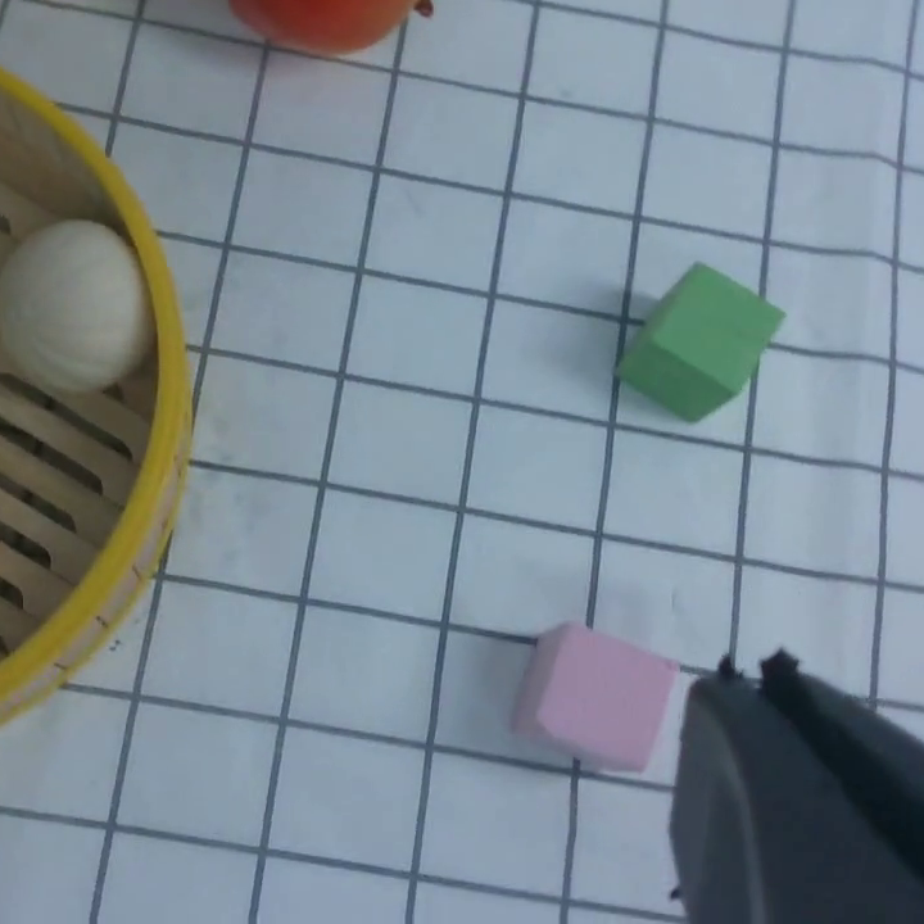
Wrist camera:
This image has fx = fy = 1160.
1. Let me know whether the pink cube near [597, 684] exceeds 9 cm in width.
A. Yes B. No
B.
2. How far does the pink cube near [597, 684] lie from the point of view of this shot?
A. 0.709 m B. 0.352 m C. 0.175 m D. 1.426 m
B.
